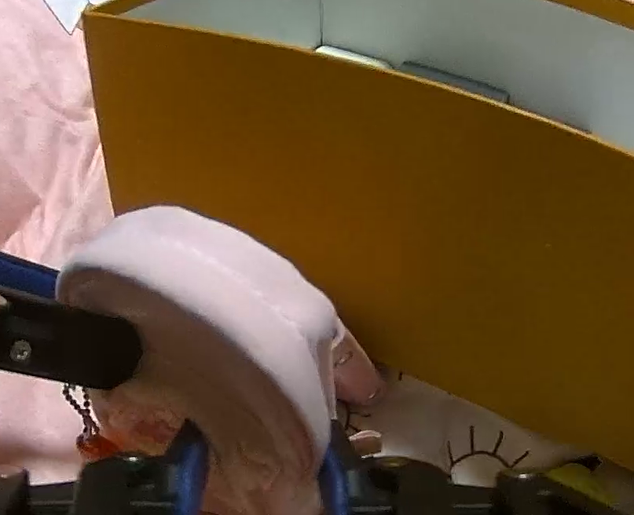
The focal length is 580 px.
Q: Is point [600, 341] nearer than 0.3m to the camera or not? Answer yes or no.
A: Yes
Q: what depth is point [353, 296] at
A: 0.219m
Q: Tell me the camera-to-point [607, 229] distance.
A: 0.152m
